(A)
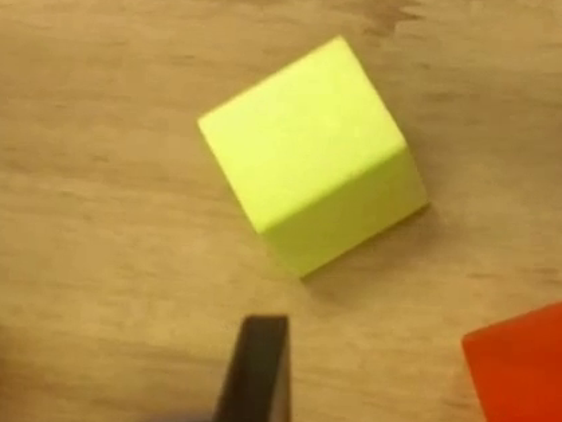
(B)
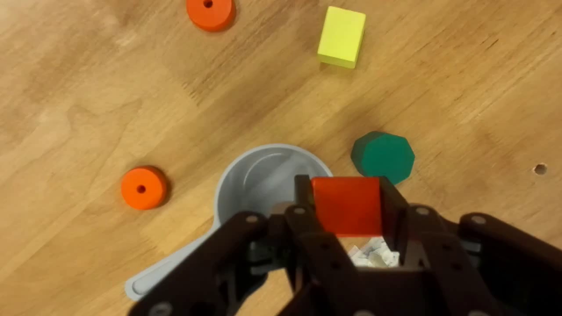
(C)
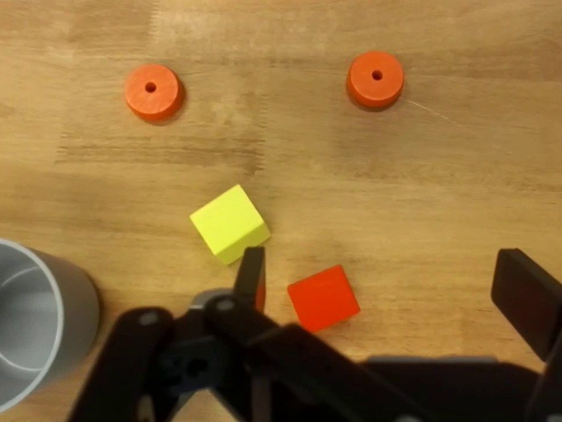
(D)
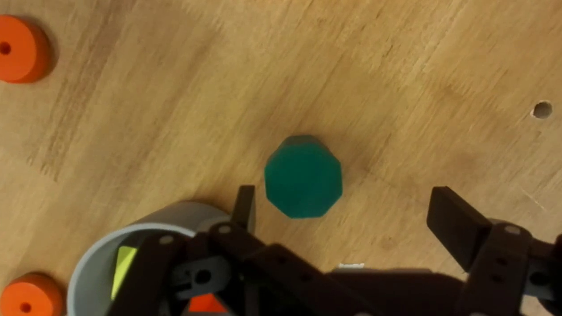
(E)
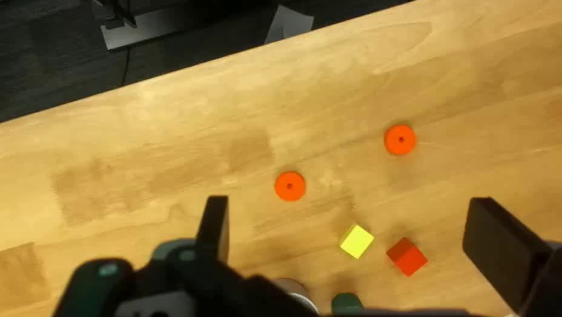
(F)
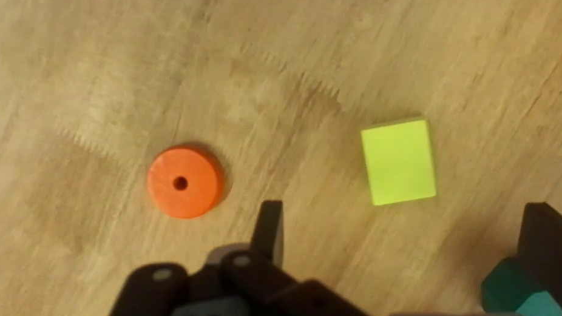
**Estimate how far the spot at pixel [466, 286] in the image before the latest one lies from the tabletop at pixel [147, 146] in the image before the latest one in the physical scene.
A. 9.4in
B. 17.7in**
B

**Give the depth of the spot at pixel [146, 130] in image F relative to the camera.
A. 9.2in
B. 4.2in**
A

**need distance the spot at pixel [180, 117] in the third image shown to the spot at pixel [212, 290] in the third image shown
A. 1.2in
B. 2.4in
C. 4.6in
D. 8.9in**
C

